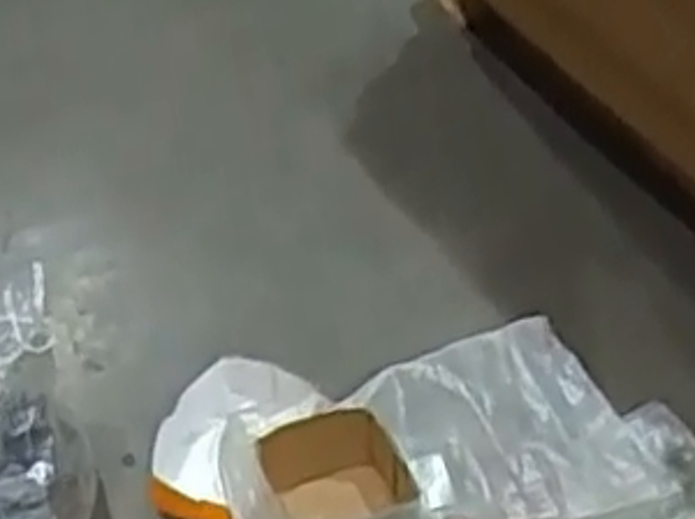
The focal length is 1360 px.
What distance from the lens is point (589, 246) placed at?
1.647 meters

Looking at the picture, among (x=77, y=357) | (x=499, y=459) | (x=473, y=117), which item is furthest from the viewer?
(x=473, y=117)

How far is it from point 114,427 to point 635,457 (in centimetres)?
55.9

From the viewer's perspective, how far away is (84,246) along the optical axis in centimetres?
166.4

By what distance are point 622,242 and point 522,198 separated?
0.428ft

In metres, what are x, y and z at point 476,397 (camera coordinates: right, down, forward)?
(0.135, 0.145, 1.442)

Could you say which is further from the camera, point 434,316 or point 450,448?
point 434,316

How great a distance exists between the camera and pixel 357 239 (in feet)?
5.540

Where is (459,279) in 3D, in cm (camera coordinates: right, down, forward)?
(13.3, 2.4, 164.0)

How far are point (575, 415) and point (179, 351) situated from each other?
18.85 inches

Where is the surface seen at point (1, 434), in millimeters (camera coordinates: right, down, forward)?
(-333, 168, 1281)

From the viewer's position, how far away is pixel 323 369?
5.400 ft

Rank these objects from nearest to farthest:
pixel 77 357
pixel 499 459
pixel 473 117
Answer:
1. pixel 499 459
2. pixel 77 357
3. pixel 473 117

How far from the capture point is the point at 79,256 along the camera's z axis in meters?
1.647

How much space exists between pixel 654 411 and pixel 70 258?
2.300 ft

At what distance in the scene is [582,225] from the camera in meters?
1.637

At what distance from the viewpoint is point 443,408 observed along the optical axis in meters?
1.434

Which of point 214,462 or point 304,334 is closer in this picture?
point 214,462

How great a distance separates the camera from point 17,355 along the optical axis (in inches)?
51.40

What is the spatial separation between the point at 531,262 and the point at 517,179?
0.329 feet

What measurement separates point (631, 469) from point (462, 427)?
0.577ft

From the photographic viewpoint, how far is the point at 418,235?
1.653 metres

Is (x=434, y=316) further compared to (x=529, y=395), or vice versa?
(x=434, y=316)
